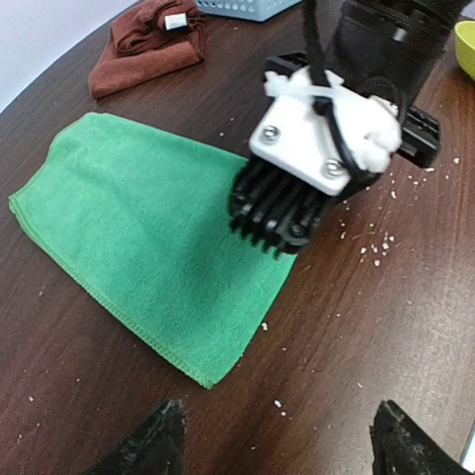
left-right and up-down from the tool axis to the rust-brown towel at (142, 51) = 17.8 cm left, 17.1 cm up
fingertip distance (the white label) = 41.6 cm
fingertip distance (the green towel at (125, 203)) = 22.7 cm
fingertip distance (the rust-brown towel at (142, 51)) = 45.0 cm
